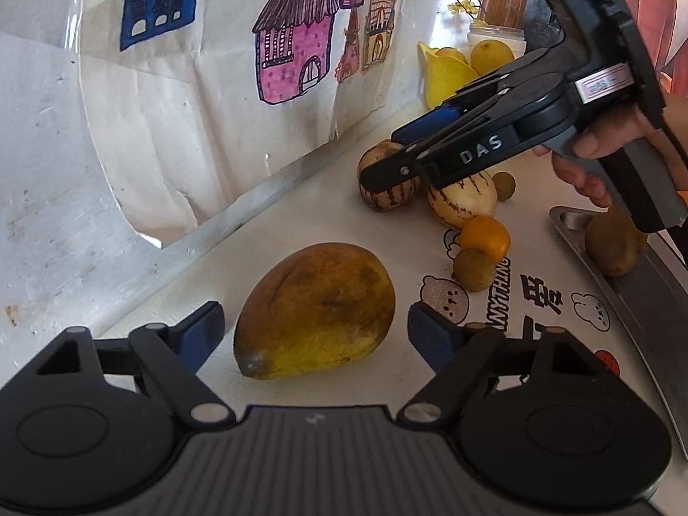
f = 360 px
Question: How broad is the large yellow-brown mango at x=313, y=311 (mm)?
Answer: Approx. 62 mm

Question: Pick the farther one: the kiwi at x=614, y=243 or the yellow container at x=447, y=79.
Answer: The yellow container

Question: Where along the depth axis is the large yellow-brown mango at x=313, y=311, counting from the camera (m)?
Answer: Approx. 0.122 m

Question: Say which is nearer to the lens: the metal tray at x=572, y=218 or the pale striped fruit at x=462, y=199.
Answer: The pale striped fruit

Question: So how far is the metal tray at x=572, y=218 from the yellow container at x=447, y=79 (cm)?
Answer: Approx. 22.8 cm

